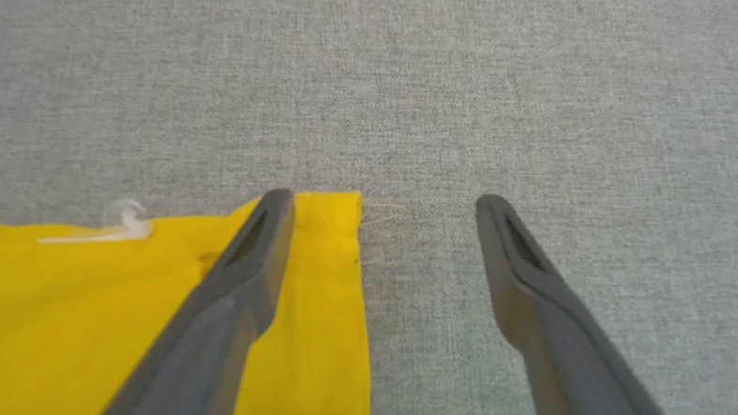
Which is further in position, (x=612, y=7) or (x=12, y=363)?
(x=612, y=7)

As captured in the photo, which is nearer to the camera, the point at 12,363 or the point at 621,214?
the point at 12,363

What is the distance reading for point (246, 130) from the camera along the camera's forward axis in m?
0.135

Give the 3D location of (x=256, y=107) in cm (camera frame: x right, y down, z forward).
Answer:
(-3.3, -3.0, 13.7)

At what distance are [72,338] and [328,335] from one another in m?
0.064

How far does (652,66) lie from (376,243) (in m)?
0.109

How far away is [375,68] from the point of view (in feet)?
0.466

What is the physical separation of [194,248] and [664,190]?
0.137 m

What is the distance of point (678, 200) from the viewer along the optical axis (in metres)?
0.138

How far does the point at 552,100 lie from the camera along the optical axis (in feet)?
0.467

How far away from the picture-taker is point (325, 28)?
145 millimetres

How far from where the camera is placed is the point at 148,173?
13.1 centimetres

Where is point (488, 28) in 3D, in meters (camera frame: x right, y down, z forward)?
(0.040, -0.059, 0.148)

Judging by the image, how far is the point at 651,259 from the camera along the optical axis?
0.133 m

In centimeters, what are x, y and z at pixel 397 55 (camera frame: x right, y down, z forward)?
(1.0, -4.8, 14.4)

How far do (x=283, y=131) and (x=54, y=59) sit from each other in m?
0.076

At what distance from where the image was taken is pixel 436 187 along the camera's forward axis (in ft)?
0.439

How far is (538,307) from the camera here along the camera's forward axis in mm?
79
